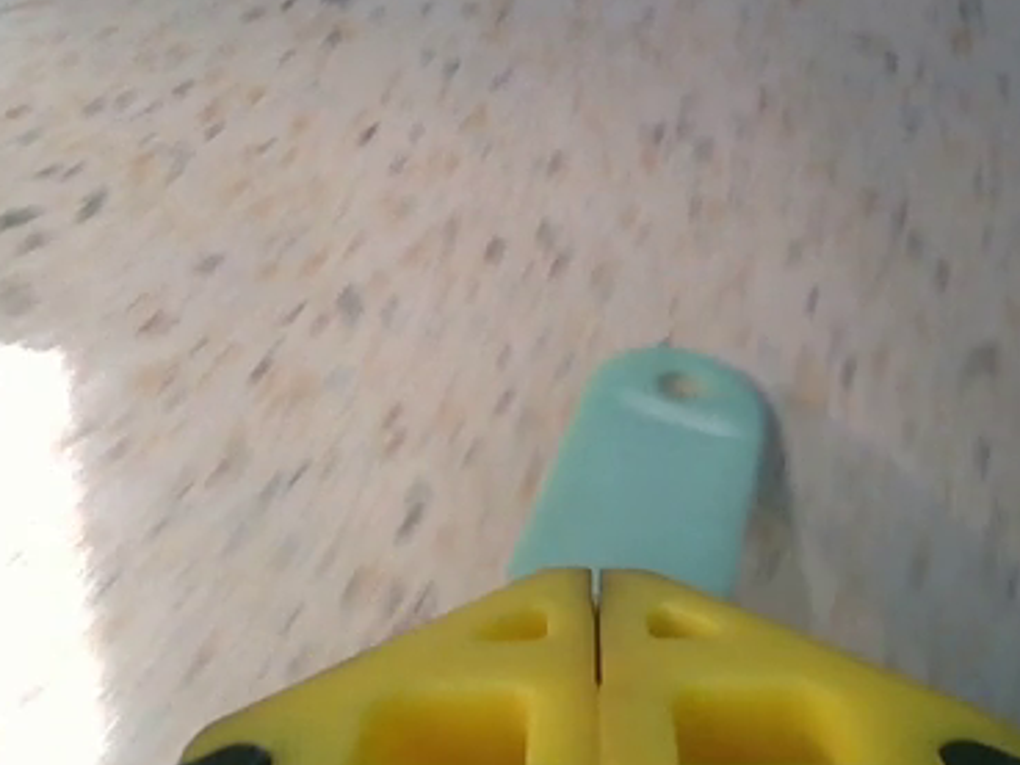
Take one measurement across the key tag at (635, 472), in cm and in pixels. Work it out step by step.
Actual span ≈ 2.3 cm
Opposite edges: (560, 451), (756, 507)
Span in the image = √((756 - 560)² + (507 - 451)²) = 204 px
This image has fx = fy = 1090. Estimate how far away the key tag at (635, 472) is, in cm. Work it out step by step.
Depth = focal length × actual span / span in the image = 1090 × 2.3 / 204 = 12.3 cm
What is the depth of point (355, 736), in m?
0.065
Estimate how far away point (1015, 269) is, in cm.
14.4
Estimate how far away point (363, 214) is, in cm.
14.5
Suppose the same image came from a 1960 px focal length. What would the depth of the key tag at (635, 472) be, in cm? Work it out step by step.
Depth = focal length × actual span / span in the image = 1960 × 2.3 / 204 = 22.1 cm
